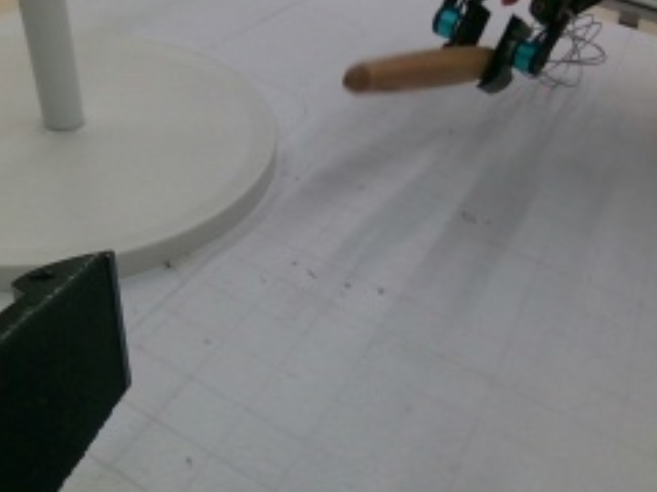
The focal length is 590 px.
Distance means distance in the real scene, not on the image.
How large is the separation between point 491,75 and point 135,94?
0.196 meters

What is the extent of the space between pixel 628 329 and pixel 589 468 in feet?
0.263

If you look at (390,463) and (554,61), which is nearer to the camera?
(390,463)

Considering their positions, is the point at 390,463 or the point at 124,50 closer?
the point at 390,463

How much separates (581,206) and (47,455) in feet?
1.016

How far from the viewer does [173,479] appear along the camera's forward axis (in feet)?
0.580

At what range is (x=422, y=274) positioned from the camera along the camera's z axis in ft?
0.869

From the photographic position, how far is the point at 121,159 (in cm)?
28.3

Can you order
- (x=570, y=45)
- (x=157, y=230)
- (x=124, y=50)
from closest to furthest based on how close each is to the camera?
(x=157, y=230) → (x=124, y=50) → (x=570, y=45)

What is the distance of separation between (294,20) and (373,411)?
37.3 centimetres

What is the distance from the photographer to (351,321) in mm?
237

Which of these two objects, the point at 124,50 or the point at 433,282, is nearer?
the point at 433,282

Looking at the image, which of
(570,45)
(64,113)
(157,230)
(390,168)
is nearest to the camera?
(157,230)

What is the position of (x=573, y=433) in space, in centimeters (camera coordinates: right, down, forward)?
(8.7, 6.7, 20.7)

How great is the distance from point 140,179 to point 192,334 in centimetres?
9.0

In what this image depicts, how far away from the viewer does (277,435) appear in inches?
7.58

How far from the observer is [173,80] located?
34.9 centimetres

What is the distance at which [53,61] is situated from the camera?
10.74 inches

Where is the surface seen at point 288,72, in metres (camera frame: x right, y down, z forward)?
(-0.027, -0.120, 0.409)

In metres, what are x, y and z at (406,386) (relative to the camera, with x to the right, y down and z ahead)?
(0.029, 0.051, 0.215)

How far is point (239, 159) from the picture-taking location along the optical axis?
0.971 ft

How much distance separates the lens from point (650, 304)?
10.54 inches

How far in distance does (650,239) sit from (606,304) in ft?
0.230
